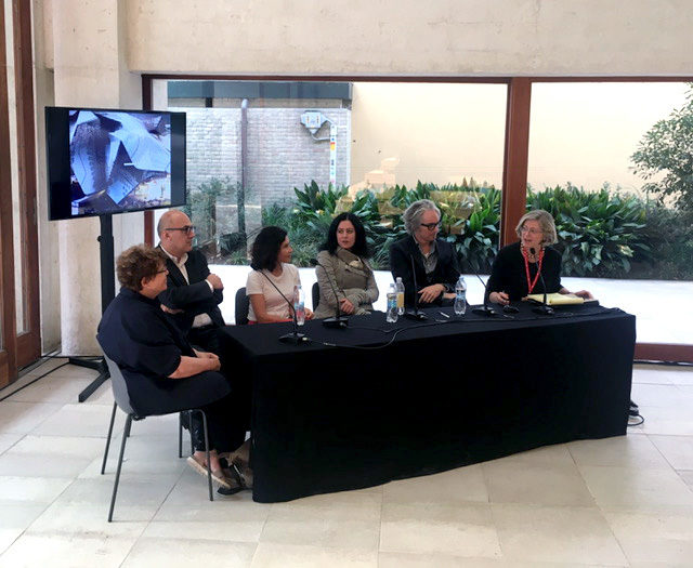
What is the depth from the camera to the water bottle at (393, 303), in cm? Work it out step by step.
Edges: (392, 283), (392, 323)
Physical span across the view ≈ 23.2 cm
Span in the image = 323 − 283 = 40 px
Focal length ≈ 820 px
Depth = focal length × physical span / span in the image = 820 × 23.2 / 40 = 475.6 cm
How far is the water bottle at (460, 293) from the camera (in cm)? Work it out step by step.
Edges: (460, 275), (460, 316)
Physical span across the view ≈ 24.6 cm
Span in the image = 316 − 275 = 41 px
Depth = focal length × physical span / span in the image = 820 × 24.6 / 41 = 492.0 cm
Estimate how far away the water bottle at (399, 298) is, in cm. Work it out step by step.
Edges: (399, 276), (401, 315)
Physical span across the view ≈ 23.5 cm
Span in the image = √((401 − 399)² + (315 − 276)²) = 39 px
Depth = focal length × physical span / span in the image = 820 × 23.5 / 39 = 494.1 cm
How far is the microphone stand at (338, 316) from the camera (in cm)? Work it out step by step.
Edges: (313, 259), (338, 327)
Physical span across the view ≈ 41.0 cm
Span in the image = √((338 − 313)² + (327 − 259)²) = 72 px
Depth = focal length × physical span / span in the image = 820 × 41.0 / 72 = 466.9 cm
